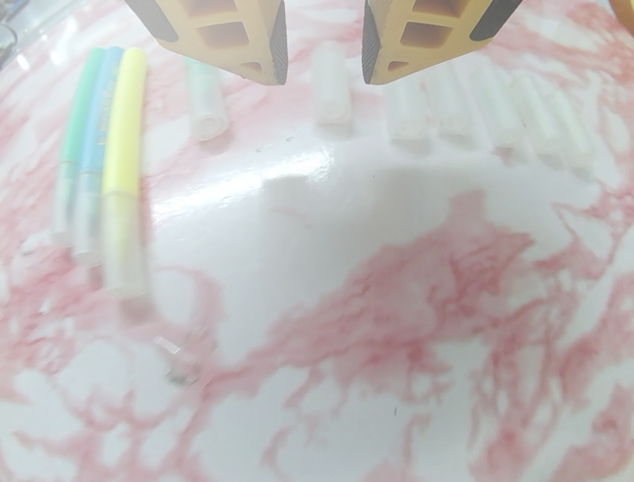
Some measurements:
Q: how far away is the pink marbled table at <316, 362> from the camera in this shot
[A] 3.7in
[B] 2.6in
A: [A]
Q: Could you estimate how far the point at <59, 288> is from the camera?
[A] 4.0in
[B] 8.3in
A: [A]
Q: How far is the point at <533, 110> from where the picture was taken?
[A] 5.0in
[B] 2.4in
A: [A]
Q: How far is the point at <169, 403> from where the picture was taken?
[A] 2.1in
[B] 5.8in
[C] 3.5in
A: [C]
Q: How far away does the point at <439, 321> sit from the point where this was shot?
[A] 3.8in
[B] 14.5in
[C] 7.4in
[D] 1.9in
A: [A]
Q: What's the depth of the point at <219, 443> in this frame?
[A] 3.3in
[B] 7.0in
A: [A]
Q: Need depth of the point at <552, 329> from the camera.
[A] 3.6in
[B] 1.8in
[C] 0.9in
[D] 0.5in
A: [A]
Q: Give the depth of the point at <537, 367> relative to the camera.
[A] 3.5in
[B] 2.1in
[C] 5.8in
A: [A]
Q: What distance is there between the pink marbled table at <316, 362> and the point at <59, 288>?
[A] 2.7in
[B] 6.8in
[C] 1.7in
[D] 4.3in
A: [D]
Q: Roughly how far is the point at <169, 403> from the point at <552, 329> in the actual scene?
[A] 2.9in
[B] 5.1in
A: [B]
